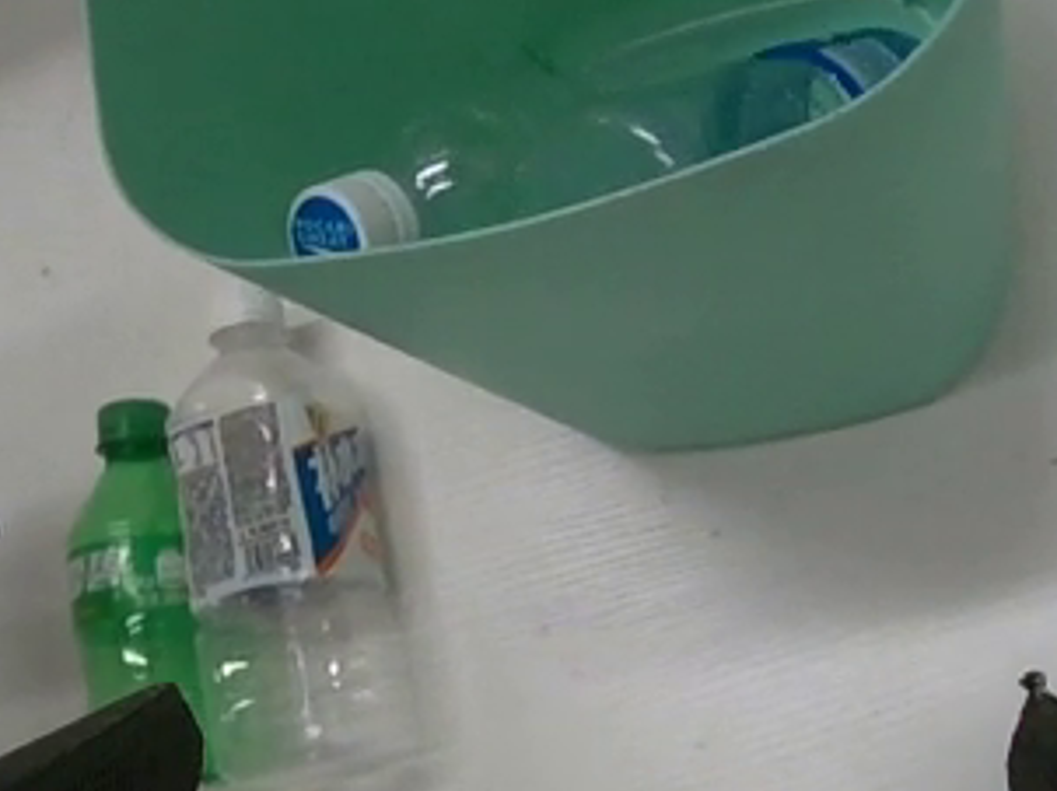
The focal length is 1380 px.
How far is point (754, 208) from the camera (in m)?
0.289
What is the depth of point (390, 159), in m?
0.416
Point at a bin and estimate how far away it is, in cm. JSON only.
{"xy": [691, 334], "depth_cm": 36.7}
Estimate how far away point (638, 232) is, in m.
0.289
